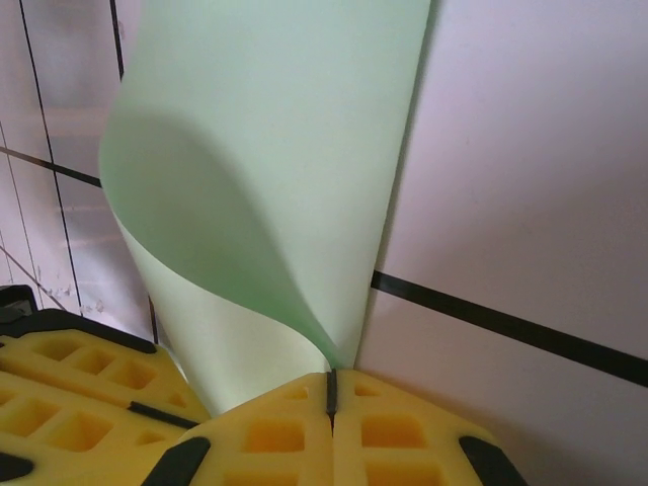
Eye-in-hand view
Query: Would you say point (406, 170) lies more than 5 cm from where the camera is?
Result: yep
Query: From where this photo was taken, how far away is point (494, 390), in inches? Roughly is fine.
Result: around 3 in
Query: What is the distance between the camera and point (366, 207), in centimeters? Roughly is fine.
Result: around 8 cm
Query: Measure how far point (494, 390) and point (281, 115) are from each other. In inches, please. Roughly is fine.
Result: around 3 in
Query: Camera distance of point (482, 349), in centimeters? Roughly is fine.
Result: around 7 cm
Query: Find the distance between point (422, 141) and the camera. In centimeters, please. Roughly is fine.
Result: around 7 cm
